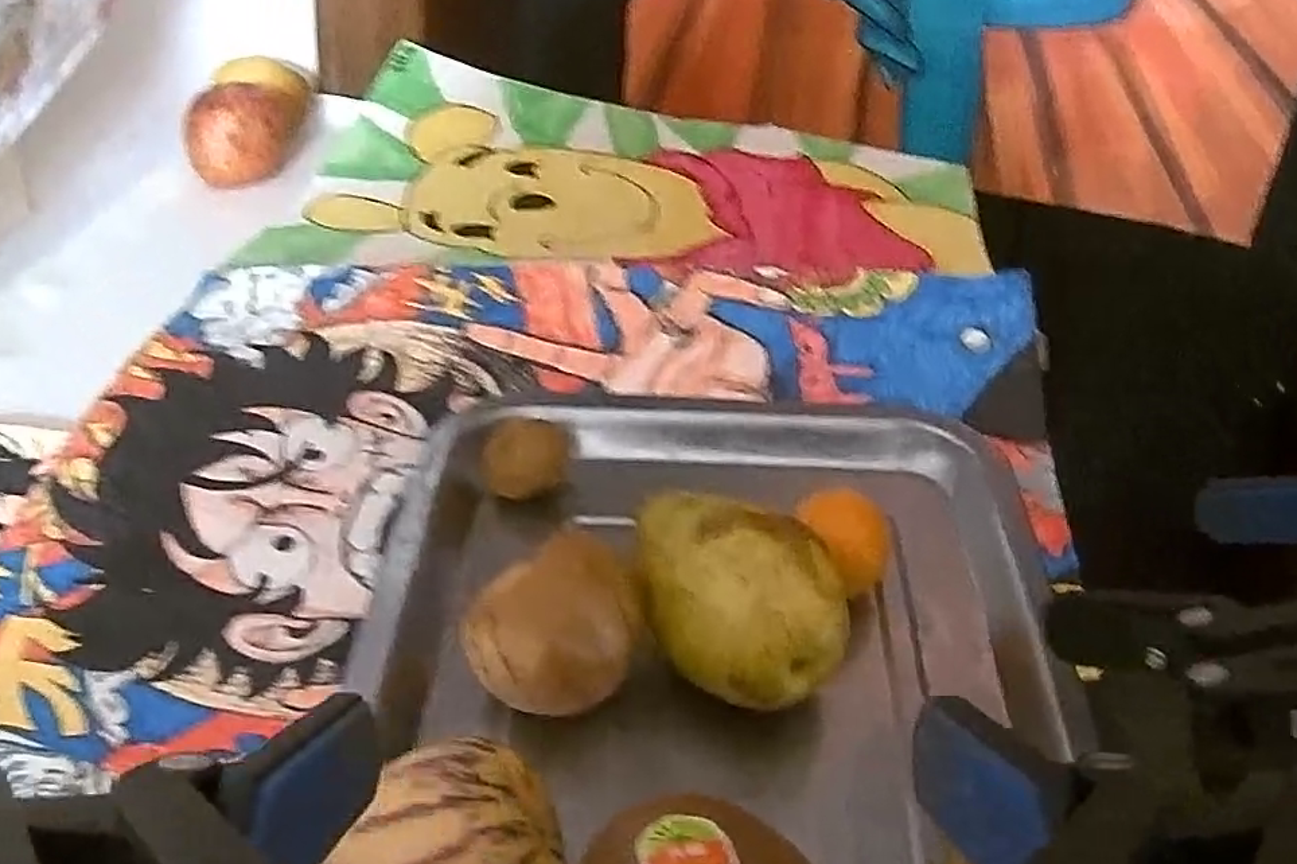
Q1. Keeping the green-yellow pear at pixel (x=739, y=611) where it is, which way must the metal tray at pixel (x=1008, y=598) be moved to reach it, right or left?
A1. Left

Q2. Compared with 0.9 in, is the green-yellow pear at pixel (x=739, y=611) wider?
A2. Yes

